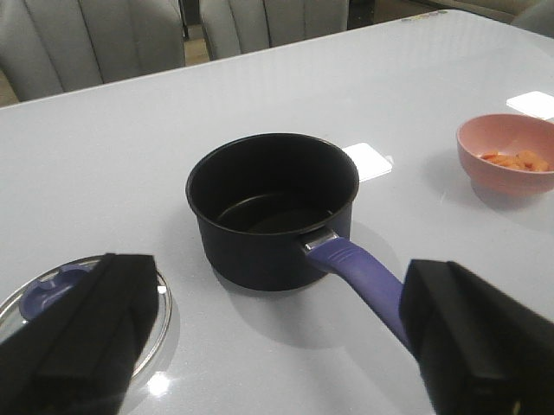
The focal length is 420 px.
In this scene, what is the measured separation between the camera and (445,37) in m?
0.941

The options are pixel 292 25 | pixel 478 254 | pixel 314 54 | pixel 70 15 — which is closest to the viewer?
pixel 478 254

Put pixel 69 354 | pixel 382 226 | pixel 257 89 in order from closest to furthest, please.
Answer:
pixel 69 354, pixel 382 226, pixel 257 89

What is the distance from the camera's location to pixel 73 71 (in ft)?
3.943

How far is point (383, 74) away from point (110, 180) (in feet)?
1.720

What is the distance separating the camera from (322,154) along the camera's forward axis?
0.459 m

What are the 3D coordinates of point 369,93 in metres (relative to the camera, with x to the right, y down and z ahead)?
(0.160, -0.166, 0.745)

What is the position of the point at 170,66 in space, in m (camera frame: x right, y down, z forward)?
(-0.310, -0.355, 1.236)

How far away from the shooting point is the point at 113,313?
8.1 cm

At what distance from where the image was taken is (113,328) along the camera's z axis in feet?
0.256

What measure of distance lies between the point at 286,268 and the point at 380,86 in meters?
0.490

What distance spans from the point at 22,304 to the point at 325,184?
0.308 m

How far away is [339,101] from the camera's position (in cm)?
72.7

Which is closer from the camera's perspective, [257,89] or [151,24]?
[257,89]

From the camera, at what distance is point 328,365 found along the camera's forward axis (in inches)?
13.79

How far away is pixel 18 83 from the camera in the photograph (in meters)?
1.086

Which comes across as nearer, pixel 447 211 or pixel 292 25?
pixel 447 211

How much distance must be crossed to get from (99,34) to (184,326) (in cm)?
107.8

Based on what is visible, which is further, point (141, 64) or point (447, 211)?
point (141, 64)

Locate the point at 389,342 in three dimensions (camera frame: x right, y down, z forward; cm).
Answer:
(9.5, 13.1, 36.3)

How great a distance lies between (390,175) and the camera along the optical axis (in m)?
0.549

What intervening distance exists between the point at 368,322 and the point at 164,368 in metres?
0.180

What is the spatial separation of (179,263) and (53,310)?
378mm
